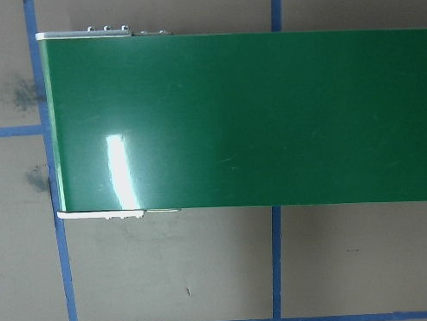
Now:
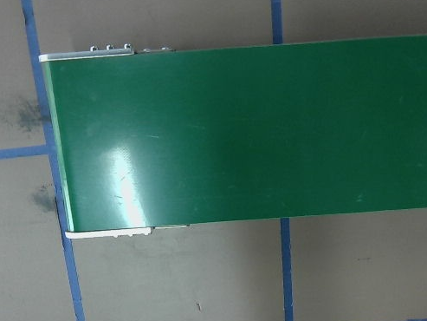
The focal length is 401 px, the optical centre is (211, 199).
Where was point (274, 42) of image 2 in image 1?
[273, 29]
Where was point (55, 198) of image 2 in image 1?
[49, 178]
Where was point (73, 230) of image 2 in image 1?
[65, 210]
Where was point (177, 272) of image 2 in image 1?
[167, 257]
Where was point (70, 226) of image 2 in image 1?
[62, 205]
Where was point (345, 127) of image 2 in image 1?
[339, 118]
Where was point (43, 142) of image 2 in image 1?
[38, 122]
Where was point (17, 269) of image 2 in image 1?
[9, 248]
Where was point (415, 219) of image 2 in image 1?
[405, 212]
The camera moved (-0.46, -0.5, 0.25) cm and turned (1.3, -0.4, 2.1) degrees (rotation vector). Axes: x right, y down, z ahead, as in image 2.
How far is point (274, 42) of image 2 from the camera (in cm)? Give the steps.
Same point in image 1: (273, 29)
Lens distortion: small
Without the rotation = (273, 29) rotated by (-1.3, 0.4, -2.1) degrees = (269, 37)
Shift in x = 269 - 274 = -5 px, too small to triangulate
Estimated depth ≈ 39.9 cm
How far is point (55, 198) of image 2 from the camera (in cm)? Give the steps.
Same point in image 1: (49, 178)
Lens distortion: small
Without the rotation = (49, 178) rotated by (-1.3, 0.4, -2.1) degrees = (52, 193)
Shift in y = 193 - 198 = -5 px, too small to triangulate
Estimated depth ≈ 43.3 cm
